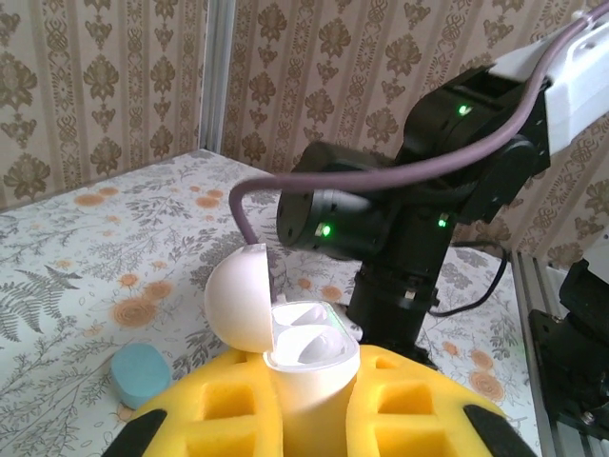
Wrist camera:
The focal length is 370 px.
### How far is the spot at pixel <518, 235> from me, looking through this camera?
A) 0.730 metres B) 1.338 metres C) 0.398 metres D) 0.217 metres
A

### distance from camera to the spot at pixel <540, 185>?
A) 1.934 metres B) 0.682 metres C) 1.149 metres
B

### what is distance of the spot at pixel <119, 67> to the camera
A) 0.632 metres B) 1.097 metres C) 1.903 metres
A

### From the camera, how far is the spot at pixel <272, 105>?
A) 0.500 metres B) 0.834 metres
B

